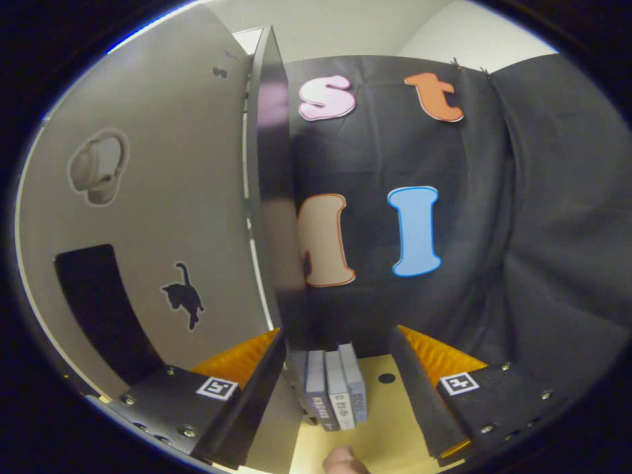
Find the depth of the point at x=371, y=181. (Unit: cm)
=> 60.2 centimetres
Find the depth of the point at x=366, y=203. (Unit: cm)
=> 61.5 centimetres
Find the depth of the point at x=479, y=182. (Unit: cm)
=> 53.9 centimetres
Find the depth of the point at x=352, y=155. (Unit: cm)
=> 59.9 centimetres
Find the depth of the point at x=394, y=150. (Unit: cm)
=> 57.8 centimetres
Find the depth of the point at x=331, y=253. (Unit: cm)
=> 64.5 centimetres
